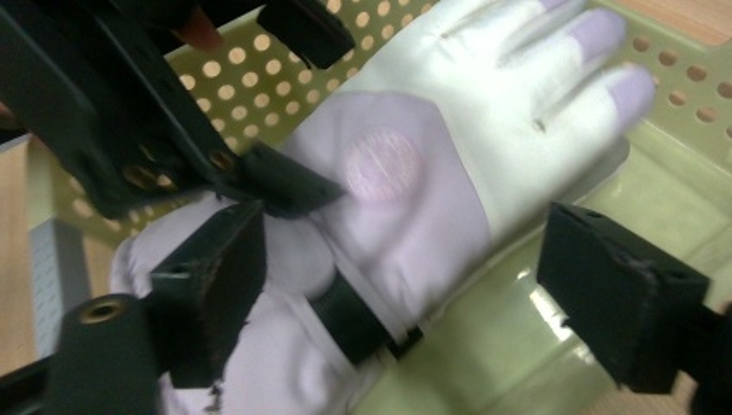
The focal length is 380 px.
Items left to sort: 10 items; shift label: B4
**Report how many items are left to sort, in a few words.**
10 items

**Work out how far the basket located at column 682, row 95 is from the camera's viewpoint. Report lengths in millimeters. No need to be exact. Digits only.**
190

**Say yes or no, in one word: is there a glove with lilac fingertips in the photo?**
Yes

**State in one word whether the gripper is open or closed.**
Open

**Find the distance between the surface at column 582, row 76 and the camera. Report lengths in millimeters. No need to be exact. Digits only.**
151

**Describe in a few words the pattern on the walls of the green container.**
Rows of round holes

